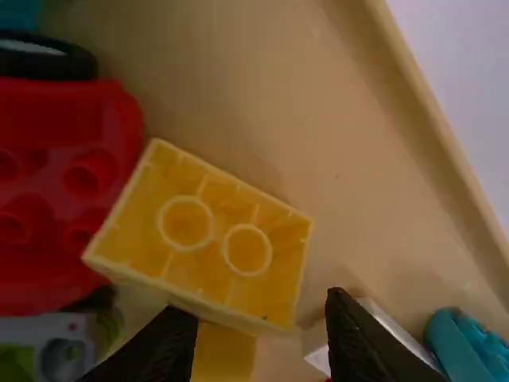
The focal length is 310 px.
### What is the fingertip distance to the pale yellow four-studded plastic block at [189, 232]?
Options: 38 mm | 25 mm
38 mm

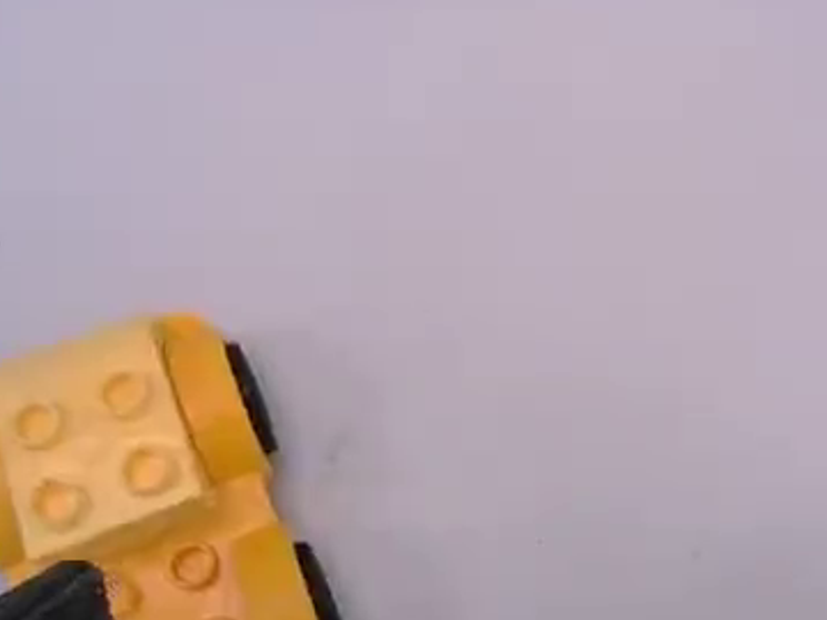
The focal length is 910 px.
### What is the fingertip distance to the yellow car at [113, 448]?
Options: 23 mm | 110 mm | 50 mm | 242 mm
110 mm

